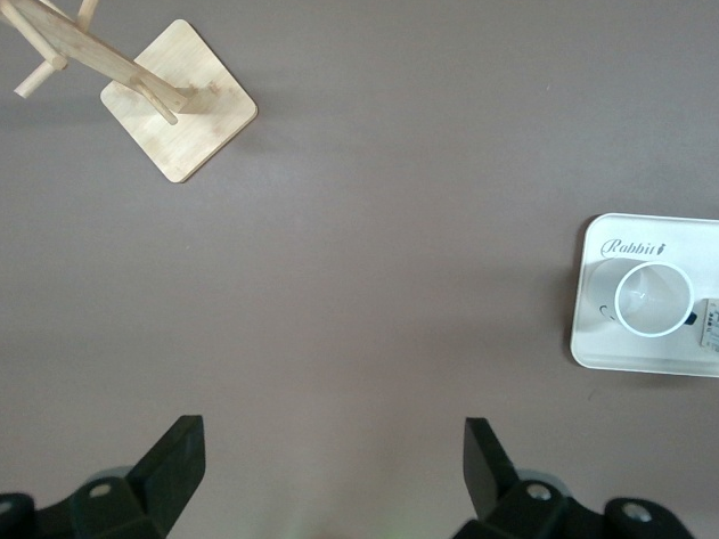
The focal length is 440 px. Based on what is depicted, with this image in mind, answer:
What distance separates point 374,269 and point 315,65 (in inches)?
11.44

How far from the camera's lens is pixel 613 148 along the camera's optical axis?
59.8 centimetres

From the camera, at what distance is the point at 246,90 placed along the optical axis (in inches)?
23.97

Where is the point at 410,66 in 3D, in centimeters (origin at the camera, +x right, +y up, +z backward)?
(6.9, 27.4, -59.6)

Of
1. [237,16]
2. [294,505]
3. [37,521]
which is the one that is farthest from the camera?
[294,505]

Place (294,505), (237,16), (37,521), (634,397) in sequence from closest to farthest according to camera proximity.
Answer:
(37,521), (237,16), (634,397), (294,505)

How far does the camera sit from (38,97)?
62.3 centimetres

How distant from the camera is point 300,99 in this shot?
608 millimetres

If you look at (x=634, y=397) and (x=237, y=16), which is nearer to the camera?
(x=237, y=16)

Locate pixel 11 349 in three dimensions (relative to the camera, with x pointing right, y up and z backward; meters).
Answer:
(-0.530, -0.122, -0.669)

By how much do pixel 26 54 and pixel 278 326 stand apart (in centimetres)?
51.7

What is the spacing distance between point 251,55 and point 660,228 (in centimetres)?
61.1

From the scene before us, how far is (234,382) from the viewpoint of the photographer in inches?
26.03

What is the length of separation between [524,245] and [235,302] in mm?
423

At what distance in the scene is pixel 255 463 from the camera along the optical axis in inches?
26.61

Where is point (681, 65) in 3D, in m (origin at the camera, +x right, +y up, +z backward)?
(0.426, 0.270, -0.581)

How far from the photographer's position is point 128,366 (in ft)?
2.181

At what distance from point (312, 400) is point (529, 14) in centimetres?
61.4

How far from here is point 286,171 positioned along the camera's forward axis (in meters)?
0.620

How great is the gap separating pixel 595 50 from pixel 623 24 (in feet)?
0.153

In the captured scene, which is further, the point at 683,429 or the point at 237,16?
the point at 683,429

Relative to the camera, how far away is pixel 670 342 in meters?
0.625

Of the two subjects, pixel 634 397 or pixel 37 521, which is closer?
pixel 37 521
